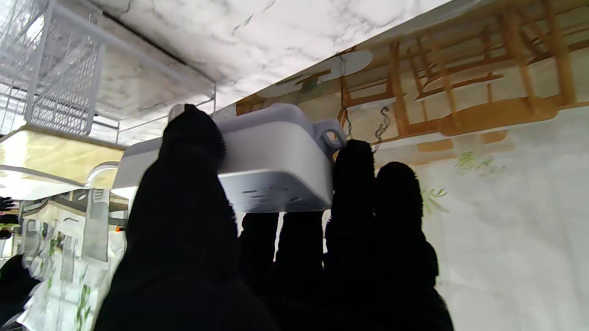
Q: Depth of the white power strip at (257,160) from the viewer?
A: 98 mm
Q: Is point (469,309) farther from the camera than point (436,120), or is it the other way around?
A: point (436,120)
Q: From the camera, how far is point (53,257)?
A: 1905 mm
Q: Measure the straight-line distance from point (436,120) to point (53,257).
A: 2640 mm
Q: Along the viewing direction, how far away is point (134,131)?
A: 737 mm
